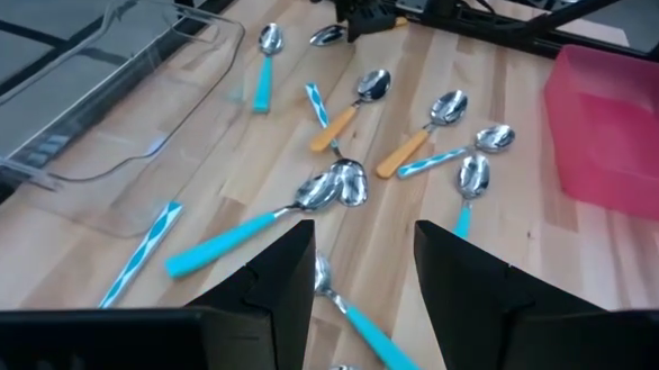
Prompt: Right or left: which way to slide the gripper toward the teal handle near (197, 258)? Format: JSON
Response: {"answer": "left"}

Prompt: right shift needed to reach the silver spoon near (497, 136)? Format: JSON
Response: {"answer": true}

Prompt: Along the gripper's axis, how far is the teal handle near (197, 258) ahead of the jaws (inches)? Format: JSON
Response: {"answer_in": 7.6}

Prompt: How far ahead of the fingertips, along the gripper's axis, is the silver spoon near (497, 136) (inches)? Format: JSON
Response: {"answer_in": 14.4}

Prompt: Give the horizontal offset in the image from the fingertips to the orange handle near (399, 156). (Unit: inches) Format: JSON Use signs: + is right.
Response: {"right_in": 2.8}

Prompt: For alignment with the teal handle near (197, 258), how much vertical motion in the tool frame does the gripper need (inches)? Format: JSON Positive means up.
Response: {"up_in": -5.2}

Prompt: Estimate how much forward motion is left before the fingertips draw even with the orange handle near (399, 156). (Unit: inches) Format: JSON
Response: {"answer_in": 13.0}

